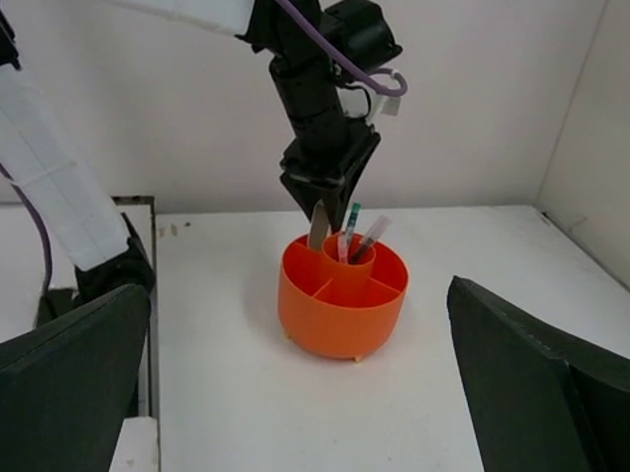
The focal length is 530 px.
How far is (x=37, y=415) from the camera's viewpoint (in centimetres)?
9.1

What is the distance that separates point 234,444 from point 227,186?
0.457 m

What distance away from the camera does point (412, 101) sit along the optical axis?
861mm

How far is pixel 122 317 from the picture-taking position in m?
0.130

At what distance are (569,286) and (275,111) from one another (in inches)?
20.59

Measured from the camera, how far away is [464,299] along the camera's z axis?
0.136 meters

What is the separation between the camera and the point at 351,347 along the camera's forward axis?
1.915 ft

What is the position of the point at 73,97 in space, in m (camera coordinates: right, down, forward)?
(-0.338, -0.193, 0.727)

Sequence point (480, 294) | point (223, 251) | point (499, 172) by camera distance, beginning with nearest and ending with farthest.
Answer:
1. point (480, 294)
2. point (223, 251)
3. point (499, 172)

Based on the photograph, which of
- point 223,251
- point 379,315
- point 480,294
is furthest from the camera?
point 223,251

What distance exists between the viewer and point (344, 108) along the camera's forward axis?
54.4cm

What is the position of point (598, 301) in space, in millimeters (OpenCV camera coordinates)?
(419, 96, 772)

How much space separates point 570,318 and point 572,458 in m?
0.729

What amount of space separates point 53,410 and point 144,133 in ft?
2.421

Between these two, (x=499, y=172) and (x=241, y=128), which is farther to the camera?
(x=499, y=172)

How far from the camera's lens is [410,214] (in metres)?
0.914

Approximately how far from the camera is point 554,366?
8.5cm

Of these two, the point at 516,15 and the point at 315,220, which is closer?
the point at 315,220

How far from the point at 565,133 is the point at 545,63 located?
144 mm

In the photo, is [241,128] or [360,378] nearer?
[360,378]

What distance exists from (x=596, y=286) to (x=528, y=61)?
385 mm

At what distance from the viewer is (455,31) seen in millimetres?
813

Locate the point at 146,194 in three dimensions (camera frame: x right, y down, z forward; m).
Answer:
(-0.267, -0.066, 0.834)
